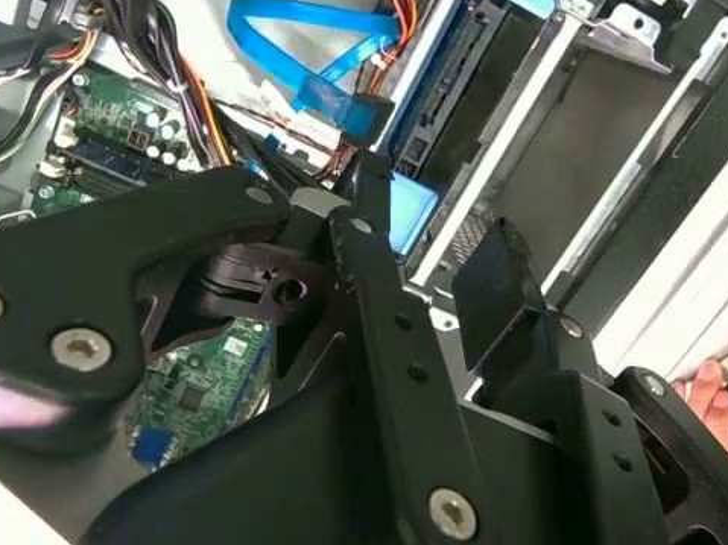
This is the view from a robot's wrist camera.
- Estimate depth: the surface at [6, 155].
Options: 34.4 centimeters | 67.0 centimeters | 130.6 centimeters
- 34.4 centimeters
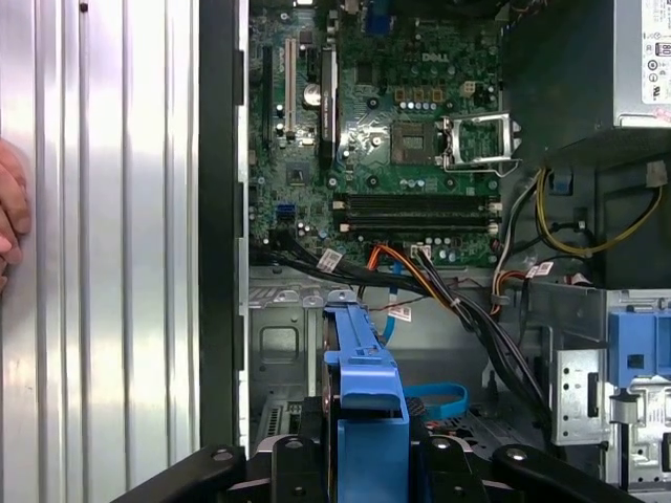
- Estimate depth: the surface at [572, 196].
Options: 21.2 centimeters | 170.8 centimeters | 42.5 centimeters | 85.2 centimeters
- 42.5 centimeters
